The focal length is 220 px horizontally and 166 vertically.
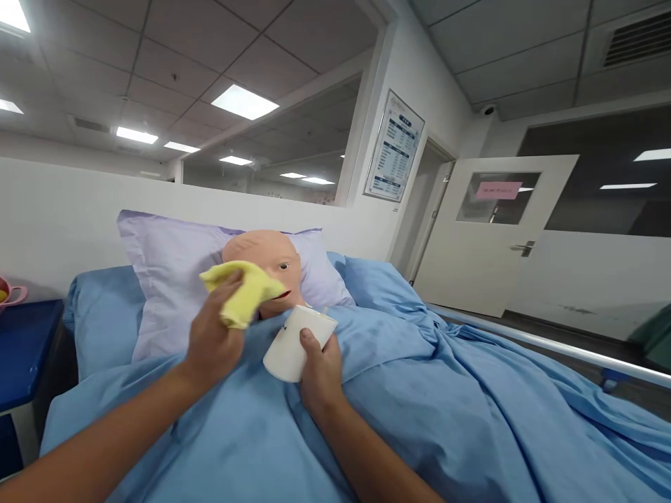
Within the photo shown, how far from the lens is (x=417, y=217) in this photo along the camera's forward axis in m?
2.978

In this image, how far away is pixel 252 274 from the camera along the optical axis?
239 mm

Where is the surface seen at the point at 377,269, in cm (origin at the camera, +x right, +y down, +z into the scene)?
(13.1, 8.0, 80.9)

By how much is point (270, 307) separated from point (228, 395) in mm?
175

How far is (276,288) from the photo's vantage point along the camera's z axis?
0.255 meters

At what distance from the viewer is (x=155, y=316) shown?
0.326 meters

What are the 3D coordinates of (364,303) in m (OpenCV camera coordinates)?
(0.079, 0.206, 0.708)

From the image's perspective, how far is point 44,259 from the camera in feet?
1.354

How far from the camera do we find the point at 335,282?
0.659m

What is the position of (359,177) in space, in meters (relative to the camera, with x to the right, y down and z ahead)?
(0.139, -0.622, 1.479)

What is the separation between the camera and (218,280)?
27.0 cm

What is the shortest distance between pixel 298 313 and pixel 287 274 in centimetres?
10.1

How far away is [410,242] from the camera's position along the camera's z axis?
10.479 ft

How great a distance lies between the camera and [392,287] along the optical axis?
0.750 m

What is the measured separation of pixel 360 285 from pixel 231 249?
1.608 ft

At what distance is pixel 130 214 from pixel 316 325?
45.1 cm
